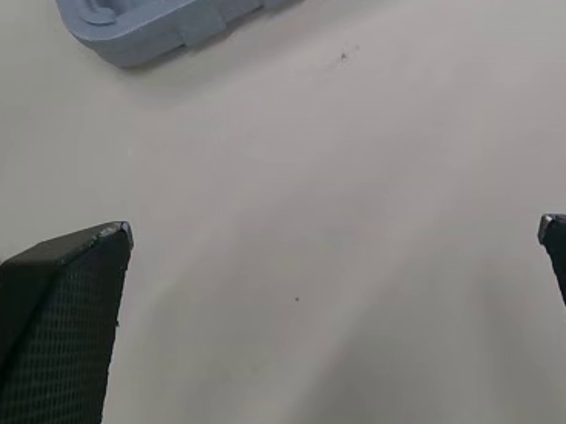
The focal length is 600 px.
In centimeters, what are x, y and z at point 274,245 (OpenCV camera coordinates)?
(-0.2, 0.8, 15.3)

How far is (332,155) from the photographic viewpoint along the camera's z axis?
0.158 meters

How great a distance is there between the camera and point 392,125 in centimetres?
15.8

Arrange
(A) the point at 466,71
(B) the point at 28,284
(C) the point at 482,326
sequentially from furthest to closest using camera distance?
(A) the point at 466,71, (C) the point at 482,326, (B) the point at 28,284

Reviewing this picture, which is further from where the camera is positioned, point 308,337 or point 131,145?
point 131,145

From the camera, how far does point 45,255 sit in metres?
0.078

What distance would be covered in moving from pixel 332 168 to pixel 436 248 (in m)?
0.033

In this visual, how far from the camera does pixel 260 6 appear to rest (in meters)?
0.174

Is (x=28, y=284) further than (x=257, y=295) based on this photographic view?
No

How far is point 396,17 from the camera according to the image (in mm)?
168

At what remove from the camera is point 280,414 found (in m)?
0.141

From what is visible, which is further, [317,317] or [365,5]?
[365,5]

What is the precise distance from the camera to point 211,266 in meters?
0.154

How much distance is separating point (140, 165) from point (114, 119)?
1.8 centimetres

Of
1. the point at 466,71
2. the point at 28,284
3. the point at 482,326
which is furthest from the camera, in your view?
the point at 466,71

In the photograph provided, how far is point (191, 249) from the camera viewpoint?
15.5 centimetres

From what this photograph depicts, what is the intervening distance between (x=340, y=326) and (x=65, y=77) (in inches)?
4.30

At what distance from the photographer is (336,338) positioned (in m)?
0.144

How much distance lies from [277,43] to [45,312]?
12.2cm

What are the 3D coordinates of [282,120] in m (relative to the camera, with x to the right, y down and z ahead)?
(0.000, -0.025, 0.163)

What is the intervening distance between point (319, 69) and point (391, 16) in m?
0.026

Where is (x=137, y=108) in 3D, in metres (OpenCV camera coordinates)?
(-0.041, -0.030, 0.171)

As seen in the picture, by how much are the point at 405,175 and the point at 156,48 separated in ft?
0.253
